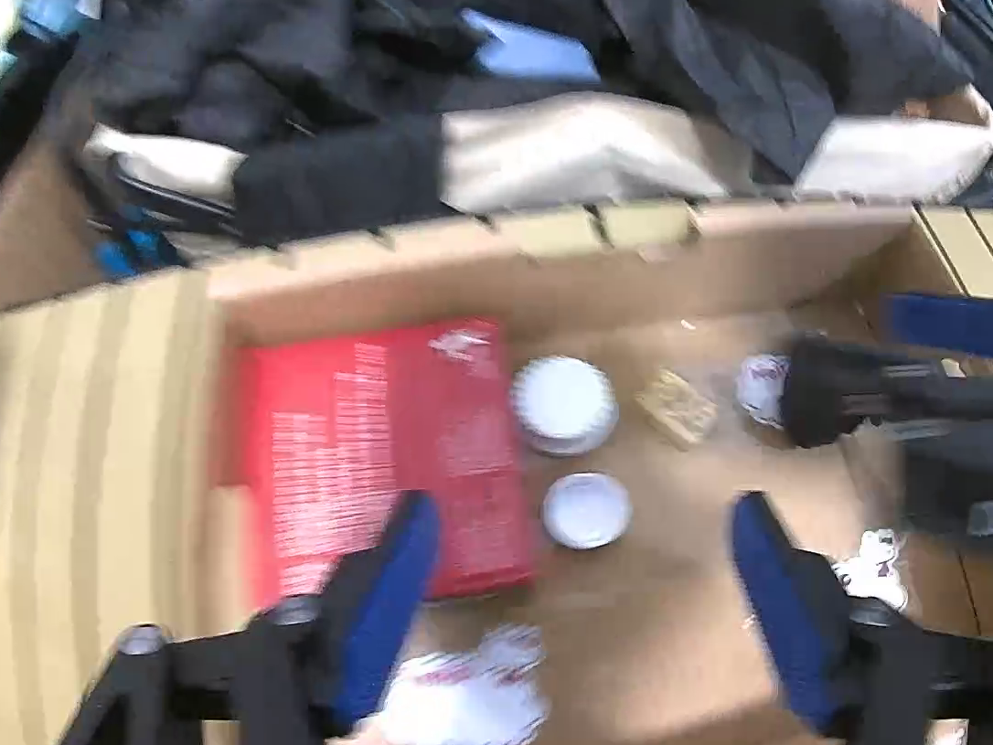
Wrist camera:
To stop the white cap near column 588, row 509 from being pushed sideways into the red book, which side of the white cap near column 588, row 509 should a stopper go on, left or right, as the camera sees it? Left.
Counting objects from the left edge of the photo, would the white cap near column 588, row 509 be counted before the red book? No.
